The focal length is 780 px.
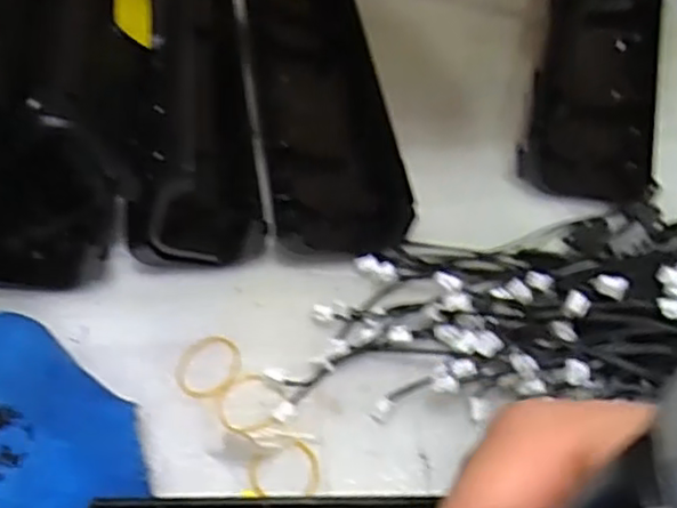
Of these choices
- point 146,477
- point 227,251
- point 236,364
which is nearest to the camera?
point 146,477

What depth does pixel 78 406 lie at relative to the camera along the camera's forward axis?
1.065ft

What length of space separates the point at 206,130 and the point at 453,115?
0.489 ft

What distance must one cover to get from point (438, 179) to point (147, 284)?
166mm

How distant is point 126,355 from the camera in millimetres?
358

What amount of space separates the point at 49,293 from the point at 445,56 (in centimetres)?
30.1

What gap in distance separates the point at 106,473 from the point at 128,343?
72mm

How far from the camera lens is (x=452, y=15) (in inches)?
22.65

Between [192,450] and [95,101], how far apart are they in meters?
0.164

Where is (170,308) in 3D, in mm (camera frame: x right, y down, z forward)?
(-83, 27, 381)

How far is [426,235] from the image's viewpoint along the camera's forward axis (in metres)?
0.403

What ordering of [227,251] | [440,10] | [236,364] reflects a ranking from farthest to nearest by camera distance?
[440,10] > [227,251] > [236,364]

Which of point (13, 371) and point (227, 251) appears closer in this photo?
point (13, 371)

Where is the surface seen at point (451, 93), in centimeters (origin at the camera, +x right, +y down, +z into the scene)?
(7.0, -9.9, 49.8)

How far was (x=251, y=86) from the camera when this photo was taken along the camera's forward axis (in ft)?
1.518

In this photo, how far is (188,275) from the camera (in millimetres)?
391

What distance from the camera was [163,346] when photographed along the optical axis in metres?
0.363

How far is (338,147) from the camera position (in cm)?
44.2

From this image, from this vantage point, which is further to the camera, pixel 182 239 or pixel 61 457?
pixel 182 239

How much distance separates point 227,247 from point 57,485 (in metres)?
0.142

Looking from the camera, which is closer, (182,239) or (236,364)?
(236,364)

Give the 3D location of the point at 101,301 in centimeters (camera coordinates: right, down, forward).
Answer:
(-11.8, 2.4, 38.0)

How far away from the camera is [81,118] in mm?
340
